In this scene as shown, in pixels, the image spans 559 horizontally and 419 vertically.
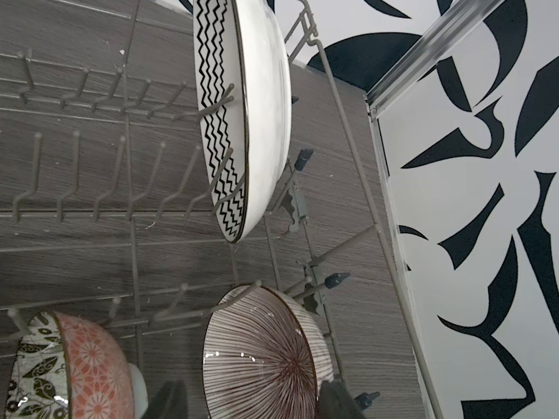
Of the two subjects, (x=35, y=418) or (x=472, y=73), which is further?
(x=472, y=73)

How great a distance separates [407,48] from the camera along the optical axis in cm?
60.5

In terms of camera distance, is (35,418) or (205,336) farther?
(205,336)

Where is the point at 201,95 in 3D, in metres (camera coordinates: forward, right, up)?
(0.350, -0.080, 0.107)

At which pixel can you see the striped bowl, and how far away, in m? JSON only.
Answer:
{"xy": [261, 381], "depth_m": 0.266}

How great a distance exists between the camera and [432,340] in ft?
1.688

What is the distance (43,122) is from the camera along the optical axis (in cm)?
33.0

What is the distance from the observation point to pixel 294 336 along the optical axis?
0.237 metres

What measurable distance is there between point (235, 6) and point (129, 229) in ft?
0.737

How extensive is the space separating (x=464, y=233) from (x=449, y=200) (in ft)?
0.172

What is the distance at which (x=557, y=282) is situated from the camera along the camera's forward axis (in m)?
0.398

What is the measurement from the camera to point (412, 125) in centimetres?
61.4

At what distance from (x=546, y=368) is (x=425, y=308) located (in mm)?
154

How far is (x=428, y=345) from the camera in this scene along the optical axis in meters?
0.519

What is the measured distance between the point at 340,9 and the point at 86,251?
47.5 centimetres

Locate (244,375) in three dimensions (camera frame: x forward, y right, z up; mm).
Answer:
(276, -28, -117)

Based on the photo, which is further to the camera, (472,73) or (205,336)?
(472,73)

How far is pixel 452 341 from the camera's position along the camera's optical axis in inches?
19.26
